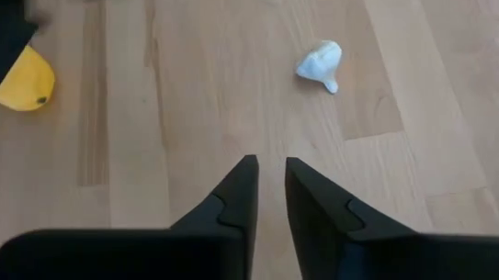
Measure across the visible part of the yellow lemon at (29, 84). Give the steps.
Physical span ≈ 4.5 cm
Edges: (13, 109), (45, 61)
Apparent span = sqrt((45 - 13)^2 + (109 - 61)^2) = 58 px
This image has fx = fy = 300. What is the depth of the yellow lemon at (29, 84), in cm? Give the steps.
Depth = focal length * physical span / apparent span = 300 * 4.5 / 58 = 23.3 cm
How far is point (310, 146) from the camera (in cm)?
23.0
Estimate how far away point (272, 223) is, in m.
0.22
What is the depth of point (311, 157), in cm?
22.8
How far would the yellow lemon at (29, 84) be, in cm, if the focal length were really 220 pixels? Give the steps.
Depth = focal length * physical span / apparent span = 220 * 4.5 / 58 = 17.1 cm
